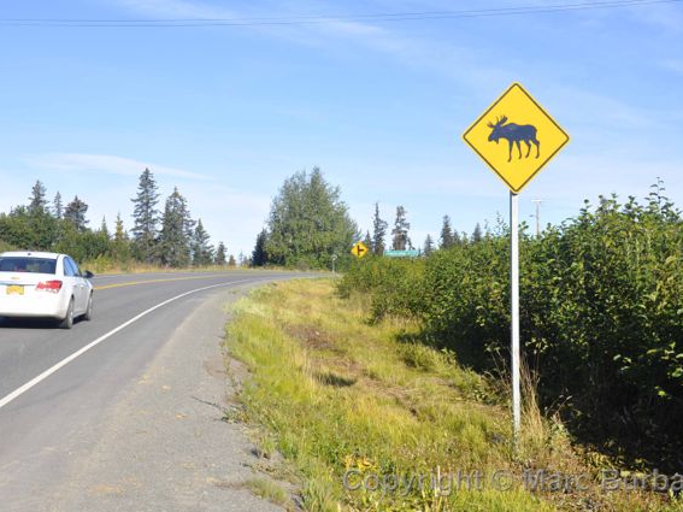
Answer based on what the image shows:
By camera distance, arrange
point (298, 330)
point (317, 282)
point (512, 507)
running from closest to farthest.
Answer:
point (512, 507) → point (298, 330) → point (317, 282)

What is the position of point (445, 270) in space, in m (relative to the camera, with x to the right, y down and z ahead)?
(2.54, 0.36, 15.97)

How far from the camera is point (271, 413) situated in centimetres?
688

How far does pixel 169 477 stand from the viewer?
5.02 metres

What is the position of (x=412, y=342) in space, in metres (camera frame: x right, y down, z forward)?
(1.66, 2.03, 15.18)

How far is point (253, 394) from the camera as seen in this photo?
7875mm

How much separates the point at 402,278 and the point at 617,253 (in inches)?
539

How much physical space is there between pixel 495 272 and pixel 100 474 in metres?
8.18

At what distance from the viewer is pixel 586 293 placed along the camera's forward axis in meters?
7.99

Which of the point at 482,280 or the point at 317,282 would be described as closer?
the point at 482,280

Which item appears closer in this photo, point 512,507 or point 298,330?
point 512,507

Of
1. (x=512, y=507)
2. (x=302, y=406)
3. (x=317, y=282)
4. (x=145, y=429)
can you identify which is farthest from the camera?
(x=317, y=282)

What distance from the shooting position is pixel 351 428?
23.0 ft

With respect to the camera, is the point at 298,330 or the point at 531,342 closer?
the point at 531,342

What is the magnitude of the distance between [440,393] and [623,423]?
3.02 metres

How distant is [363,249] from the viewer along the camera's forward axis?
37938 mm

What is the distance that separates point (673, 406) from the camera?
22.5ft

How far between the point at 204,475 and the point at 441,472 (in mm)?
2101

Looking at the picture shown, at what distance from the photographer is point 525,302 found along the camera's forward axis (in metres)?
9.85

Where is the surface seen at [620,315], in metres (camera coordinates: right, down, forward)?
(3.12, 0.66, 7.31)

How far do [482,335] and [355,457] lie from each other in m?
7.44

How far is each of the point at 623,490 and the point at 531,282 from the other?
13.7ft

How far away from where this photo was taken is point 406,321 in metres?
18.7
